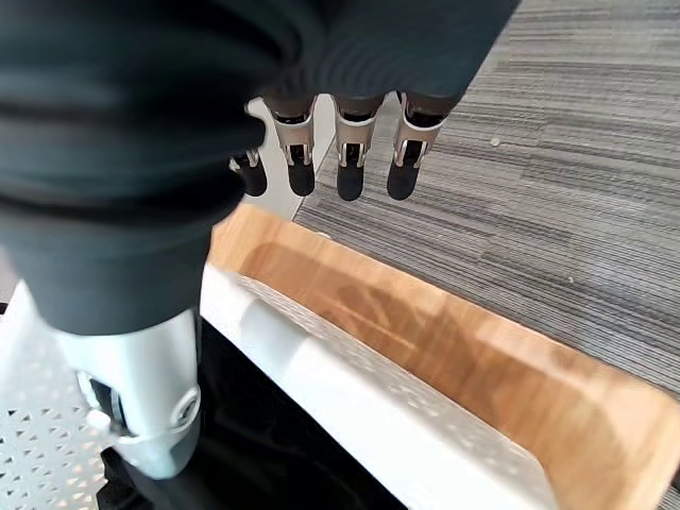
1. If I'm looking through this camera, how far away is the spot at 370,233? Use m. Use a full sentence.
The distance between the lens and the spot at 370,233 is 0.756 m.
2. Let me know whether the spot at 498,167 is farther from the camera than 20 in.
yes
